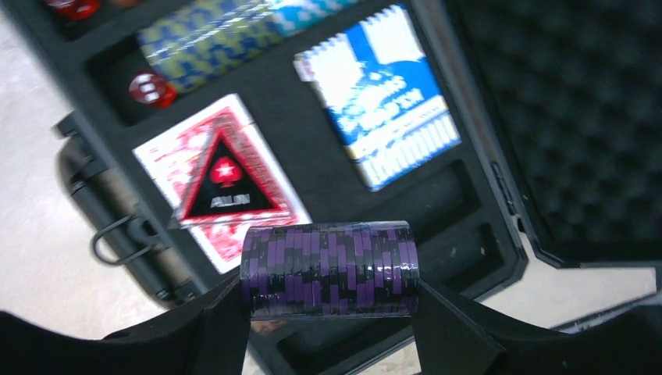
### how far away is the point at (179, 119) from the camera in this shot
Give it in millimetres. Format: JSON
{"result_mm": 193}

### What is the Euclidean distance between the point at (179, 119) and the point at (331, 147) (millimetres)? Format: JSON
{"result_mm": 90}

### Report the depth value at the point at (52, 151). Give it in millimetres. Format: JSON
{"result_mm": 238}

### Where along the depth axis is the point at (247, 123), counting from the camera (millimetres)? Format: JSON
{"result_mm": 196}

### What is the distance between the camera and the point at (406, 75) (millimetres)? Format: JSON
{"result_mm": 201}

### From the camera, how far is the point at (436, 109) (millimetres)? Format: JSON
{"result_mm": 208}

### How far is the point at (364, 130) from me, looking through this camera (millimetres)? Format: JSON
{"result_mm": 203}

